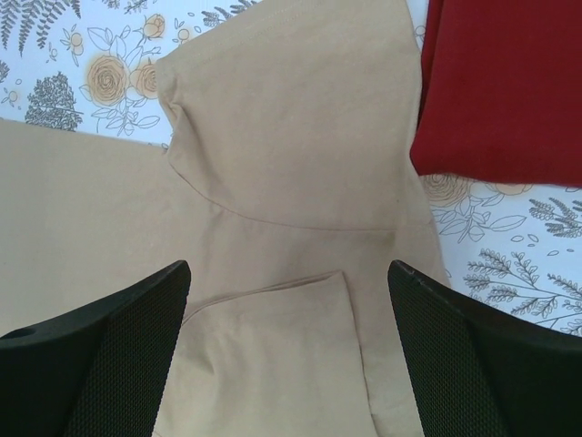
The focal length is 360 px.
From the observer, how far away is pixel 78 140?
29.4 centimetres

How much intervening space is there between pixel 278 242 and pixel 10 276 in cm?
26.5

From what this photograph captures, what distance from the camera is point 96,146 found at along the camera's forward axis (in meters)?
0.289

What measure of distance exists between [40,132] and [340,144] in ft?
0.845

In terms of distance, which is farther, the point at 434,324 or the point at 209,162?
the point at 209,162

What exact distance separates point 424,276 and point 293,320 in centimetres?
15.4

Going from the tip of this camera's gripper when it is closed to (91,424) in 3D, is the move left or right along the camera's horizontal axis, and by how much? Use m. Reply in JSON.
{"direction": "left", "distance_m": 0.043}

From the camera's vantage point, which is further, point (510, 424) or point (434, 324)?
point (434, 324)

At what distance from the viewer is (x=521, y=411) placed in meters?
0.064

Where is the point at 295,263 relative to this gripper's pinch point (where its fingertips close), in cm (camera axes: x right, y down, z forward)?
(0.4, 1.0, 10.7)

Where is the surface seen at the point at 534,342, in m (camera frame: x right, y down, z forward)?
(0.046, 0.023, 0.067)

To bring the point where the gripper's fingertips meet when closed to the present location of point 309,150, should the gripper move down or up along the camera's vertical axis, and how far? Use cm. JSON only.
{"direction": "up", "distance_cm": 6.8}

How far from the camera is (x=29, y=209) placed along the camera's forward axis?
31.5 centimetres

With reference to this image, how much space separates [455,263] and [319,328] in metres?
0.102

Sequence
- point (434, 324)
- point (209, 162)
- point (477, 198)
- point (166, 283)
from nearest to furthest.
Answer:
1. point (434, 324)
2. point (166, 283)
3. point (477, 198)
4. point (209, 162)

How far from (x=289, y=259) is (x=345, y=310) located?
0.053m

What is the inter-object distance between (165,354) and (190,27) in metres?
0.233

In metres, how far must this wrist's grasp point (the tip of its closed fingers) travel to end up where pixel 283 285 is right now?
0.115

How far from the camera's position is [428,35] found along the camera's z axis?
0.213 m

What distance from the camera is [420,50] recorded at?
221 millimetres

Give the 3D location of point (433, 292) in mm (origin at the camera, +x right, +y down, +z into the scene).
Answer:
(42, 21, 106)

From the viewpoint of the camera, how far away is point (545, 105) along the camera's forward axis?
0.597ft

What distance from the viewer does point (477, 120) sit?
18.9 cm

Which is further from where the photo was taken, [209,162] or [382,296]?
[209,162]

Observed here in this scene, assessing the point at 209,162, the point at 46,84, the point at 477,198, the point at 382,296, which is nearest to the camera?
the point at 477,198

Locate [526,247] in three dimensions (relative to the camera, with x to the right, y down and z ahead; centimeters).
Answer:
(14.4, 1.5, 21.7)

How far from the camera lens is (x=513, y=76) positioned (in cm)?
18.5
